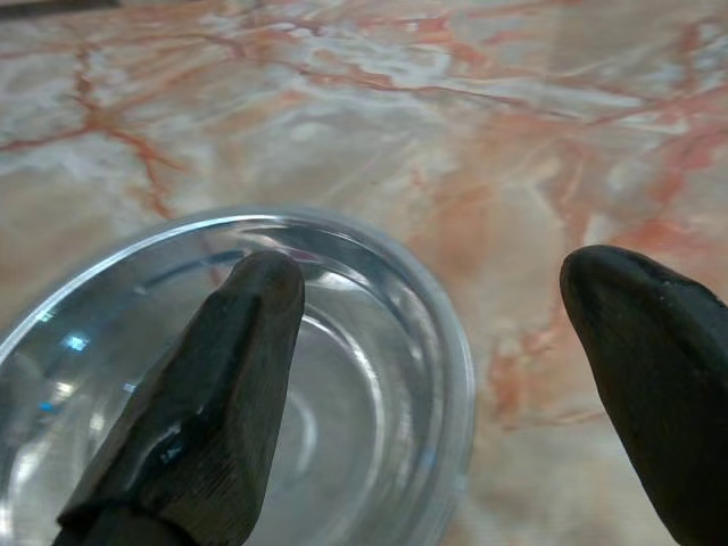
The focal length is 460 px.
Between the bowl located at <340, 421> and the spot at pixel <498, 131>, the greater distance from the camera belongs to the spot at pixel <498, 131>.
Between the spot at pixel <473, 321> and the spot at pixel <164, 162>, the greater distance from the camera belongs to the spot at pixel <164, 162>.
Between the spot at pixel <87, 154> and the spot at pixel <93, 416>, the greater distance from the camera belongs to the spot at pixel <87, 154>.
Between the spot at pixel <328, 518> and the spot at pixel <298, 399>, the greater distance from the camera belongs to the spot at pixel <298, 399>.
The actual distance between the spot at pixel <328, 518> and the spot at pixel <93, 416> is close to 9.4 centimeters.
